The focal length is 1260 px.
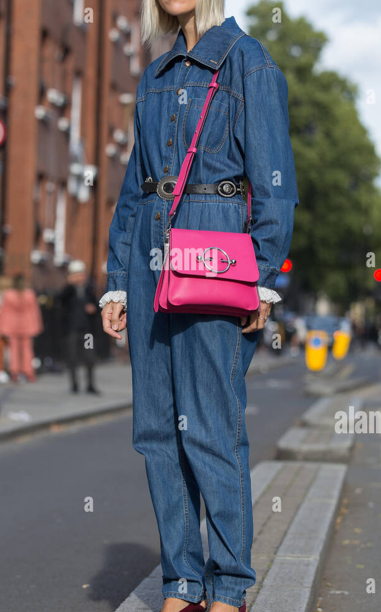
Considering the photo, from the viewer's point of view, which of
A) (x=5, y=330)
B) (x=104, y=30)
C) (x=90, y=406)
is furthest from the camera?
(x=104, y=30)

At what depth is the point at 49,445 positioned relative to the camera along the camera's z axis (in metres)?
12.5

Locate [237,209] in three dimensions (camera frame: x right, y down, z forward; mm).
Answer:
(154, -313, 4110)

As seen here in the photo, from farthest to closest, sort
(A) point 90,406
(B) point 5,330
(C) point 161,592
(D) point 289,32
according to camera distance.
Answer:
(D) point 289,32, (B) point 5,330, (A) point 90,406, (C) point 161,592

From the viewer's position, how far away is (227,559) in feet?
13.5

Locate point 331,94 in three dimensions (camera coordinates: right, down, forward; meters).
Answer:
(6.82, -10.17, 60.85)

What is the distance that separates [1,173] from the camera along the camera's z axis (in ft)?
87.3

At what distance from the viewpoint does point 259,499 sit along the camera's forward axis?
25.1 ft

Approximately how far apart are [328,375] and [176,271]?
79.2 ft

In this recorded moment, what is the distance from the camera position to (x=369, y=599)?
582 cm

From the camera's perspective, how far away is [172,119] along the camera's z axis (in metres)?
4.18

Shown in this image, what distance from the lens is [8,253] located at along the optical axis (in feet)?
91.5

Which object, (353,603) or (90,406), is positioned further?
(90,406)

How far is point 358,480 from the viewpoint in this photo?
1040 cm

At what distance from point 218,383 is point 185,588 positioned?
2.36ft

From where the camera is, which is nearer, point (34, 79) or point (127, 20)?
point (34, 79)

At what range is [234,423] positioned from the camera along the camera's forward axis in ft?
13.5

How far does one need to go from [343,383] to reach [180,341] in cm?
1803

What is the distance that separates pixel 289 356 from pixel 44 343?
87.5 ft

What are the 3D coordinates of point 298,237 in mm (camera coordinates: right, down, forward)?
(5139, -3263, 60054)

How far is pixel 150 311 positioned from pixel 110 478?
19.9 feet

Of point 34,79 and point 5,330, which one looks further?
point 34,79

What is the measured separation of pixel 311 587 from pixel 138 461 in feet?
20.2
